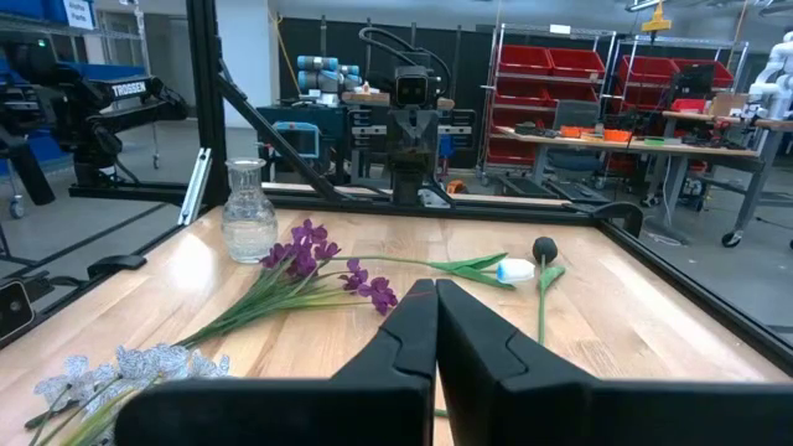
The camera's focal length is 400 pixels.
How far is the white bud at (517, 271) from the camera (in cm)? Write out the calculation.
True size ~ 4.3 cm
Opposite edges: (497, 271), (533, 271)
Apparent size = 533 - 497 = 36 px
Distance = focal length * true size / apparent size = 400 * 4.3 / 36 = 47.8 cm
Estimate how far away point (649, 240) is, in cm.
314.2
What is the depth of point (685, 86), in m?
3.941
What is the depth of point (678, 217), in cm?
371.4
